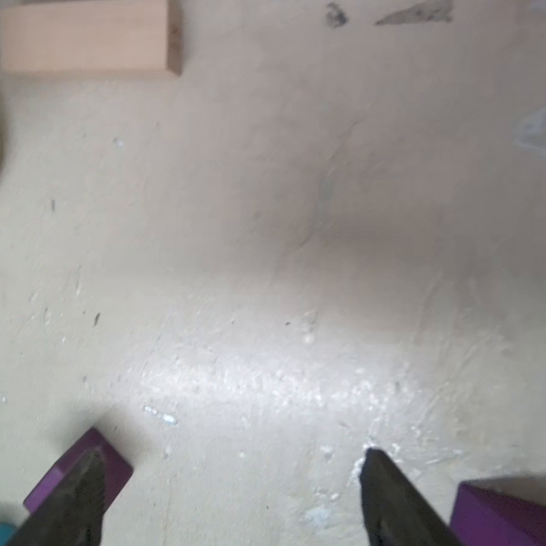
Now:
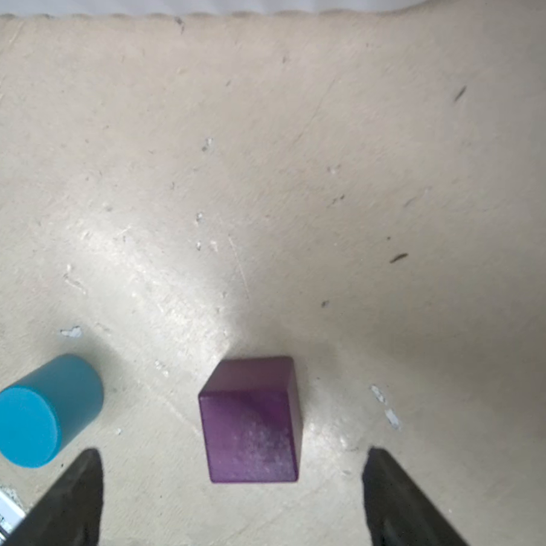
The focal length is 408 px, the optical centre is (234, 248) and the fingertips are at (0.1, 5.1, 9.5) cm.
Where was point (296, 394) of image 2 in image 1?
[114, 448]
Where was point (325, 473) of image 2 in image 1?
[166, 484]
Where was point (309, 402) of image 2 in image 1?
[126, 447]
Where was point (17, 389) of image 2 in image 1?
out of view
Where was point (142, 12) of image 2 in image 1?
out of view
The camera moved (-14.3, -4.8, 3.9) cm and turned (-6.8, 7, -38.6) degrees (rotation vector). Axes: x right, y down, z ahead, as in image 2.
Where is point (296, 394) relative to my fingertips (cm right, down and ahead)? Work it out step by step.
Same point in image 1: (114, 448)
Lens distortion: small
Corrected for the turn = (114, 448) rotated by (6.8, -7, 38.6) degrees = (-21, 269)
Shift in x = -21 - 296 = -317 px
Pixels from centre = -21 - 234 = -255 px
Depth = (focal length · move right - pixels from centre · move ahead) / shift = (408 · (-14.3) - (-255) · 3.9) / (-317) = (-5834.4 - (-994.5)) / (-317) = -4839.9 / (-317) = 15.3 cm
Right of the camera ≈ 2.3 cm
Down from the camera ≈ 5.1 cm
From the fingertips = (right, down, depth) - fingertips = (2.3, 5.1, 15.3) - (0.1, 5.1, 9.5) = (2.2, 0.0, 5.8) cm
Between the fingers? no
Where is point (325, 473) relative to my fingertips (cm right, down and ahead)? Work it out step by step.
Same point in image 1: (166, 484)
Lens distortion: small
Corrected for the turn = (166, 484) rotated by (6.8, -7, 38.6) degrees = (3, 328)
Shift in x = 3 - 325 = -322 px
Pixels from centre = 3 - 234 = -231 px
Depth = (focal length · move right - pixels from centre · move ahead) / shift = (408 · (-14.3) - (-231) · 3.9) / (-322) = (-5834.4 - (-900.9)) / (-322) = -4933.5 / (-322) = 15.3 cm
Right of the camera ≈ 3.4 cm
Down from the camera ≈ 7.9 cm
From the fingertips = (right, down, depth) - fingertips = (3.4, 7.9, 15.3) - (0.1, 5.1, 9.5) = (3.3, 2.8, 5.8) cm
Between the fingers? no
